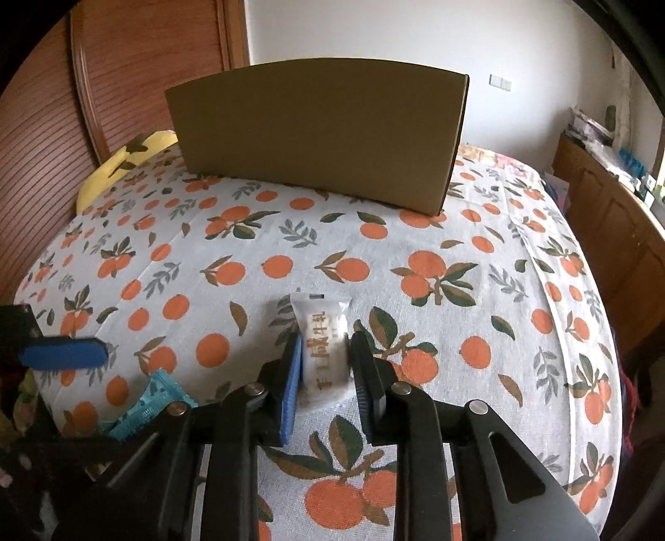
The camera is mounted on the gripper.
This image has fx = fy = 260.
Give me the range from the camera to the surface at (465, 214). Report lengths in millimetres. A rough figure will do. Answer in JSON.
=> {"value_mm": 206}
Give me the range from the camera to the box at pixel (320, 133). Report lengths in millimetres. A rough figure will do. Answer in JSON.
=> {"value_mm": 185}
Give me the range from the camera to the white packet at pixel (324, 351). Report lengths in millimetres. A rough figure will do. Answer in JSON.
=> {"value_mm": 111}
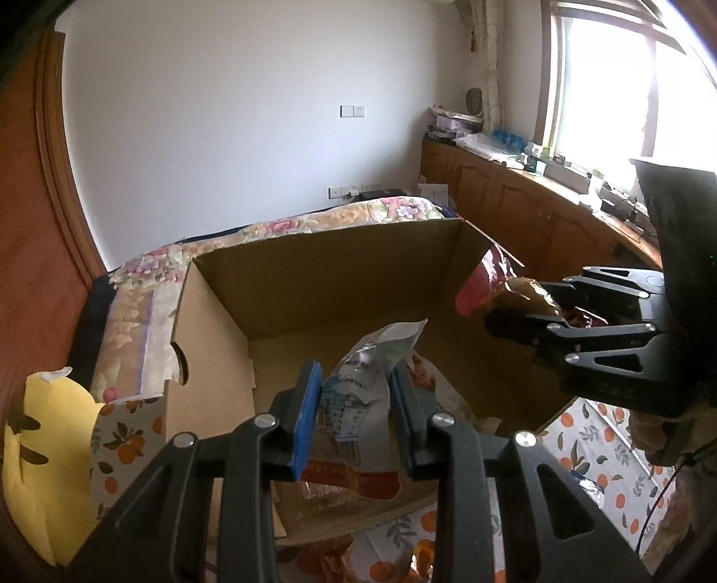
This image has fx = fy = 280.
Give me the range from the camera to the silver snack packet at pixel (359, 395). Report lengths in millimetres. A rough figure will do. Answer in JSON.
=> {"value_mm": 103}
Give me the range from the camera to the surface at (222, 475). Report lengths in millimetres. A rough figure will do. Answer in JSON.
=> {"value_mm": 61}
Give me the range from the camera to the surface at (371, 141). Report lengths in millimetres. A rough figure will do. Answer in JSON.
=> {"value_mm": 1743}
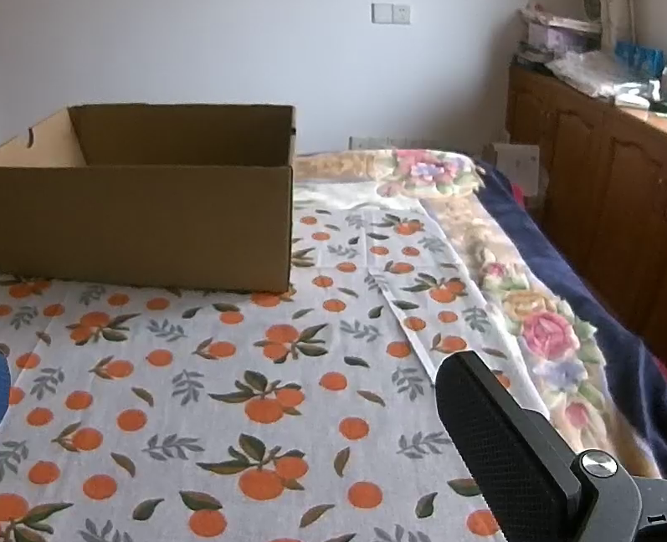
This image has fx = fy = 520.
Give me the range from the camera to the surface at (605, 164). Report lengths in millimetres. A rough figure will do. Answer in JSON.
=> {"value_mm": 1587}
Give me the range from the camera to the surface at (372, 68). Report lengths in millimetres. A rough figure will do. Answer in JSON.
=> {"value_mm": 2141}
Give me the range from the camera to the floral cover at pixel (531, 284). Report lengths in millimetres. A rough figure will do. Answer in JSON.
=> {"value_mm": 975}
